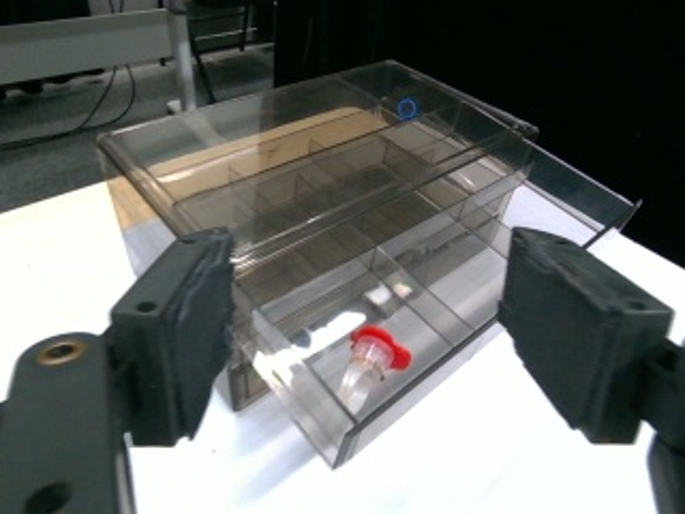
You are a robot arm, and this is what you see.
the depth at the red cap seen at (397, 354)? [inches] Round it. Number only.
7
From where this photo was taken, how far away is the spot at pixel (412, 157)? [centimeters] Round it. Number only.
32
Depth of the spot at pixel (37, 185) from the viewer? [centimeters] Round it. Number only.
143
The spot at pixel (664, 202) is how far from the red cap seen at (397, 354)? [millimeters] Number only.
851
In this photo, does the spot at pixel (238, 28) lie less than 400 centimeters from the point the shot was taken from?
yes
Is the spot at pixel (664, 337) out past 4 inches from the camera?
no
